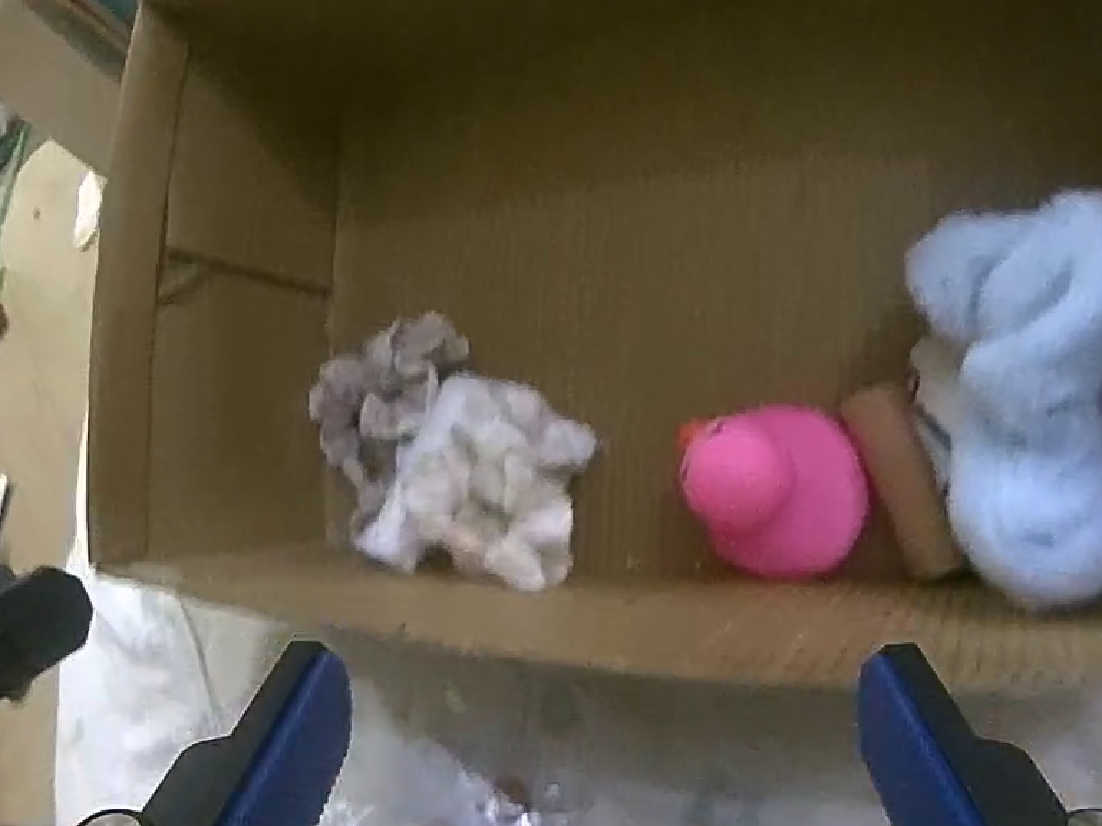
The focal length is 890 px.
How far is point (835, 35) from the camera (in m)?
0.240
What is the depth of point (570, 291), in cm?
27.3
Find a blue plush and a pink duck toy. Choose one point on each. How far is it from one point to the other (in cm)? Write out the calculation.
Blue plush: at (1066, 482), depth ≈ 15.2 cm
Pink duck toy: at (779, 489), depth ≈ 20.7 cm
Difference in the image plane ≈ 4.7 cm
Depth difference = 20.7 - 15.2 = 5.5 cm
Total distance = √(difference in the image plane² + depth difference²) = √(4.7² + 5.5²) = 7.2 cm
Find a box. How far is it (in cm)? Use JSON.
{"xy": [629, 75], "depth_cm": 26.9}
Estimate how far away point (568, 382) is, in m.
0.271
